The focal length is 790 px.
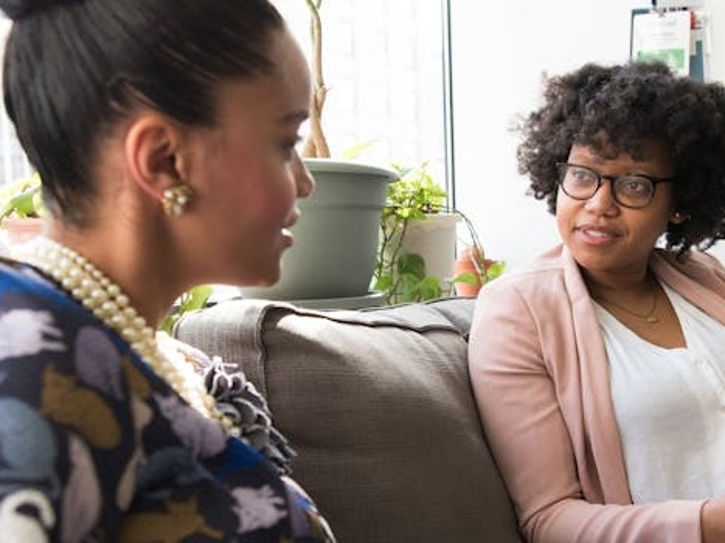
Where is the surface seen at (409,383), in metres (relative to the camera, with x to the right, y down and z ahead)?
(0.06, 0.14, 0.97)

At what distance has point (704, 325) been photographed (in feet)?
3.97

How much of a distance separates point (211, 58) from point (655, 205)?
879 mm

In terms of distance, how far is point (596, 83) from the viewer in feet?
4.27

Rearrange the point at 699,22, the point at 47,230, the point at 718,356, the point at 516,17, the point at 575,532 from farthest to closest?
the point at 516,17
the point at 699,22
the point at 718,356
the point at 575,532
the point at 47,230

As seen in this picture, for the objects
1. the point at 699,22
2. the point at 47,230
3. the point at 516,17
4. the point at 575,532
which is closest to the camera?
the point at 47,230

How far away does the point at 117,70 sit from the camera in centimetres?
52

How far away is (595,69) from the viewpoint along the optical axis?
52.3 inches

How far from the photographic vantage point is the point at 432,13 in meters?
2.35

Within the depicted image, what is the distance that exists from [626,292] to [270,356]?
666mm

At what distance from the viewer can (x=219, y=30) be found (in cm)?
54

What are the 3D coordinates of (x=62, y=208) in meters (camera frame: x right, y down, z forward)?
(-0.21, -0.04, 0.57)

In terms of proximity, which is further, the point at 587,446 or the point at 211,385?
the point at 587,446

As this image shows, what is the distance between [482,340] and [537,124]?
0.46 m

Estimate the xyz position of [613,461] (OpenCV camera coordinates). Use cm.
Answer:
(33, 25, 102)

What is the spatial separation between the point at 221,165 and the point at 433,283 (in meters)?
1.02

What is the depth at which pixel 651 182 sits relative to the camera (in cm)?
120

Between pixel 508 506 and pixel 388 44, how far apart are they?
1583 mm

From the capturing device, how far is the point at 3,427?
1.37 feet

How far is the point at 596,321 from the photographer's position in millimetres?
1155

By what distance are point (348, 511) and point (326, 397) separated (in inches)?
4.9

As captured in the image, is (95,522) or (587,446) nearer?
(95,522)

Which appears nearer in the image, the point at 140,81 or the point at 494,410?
the point at 140,81
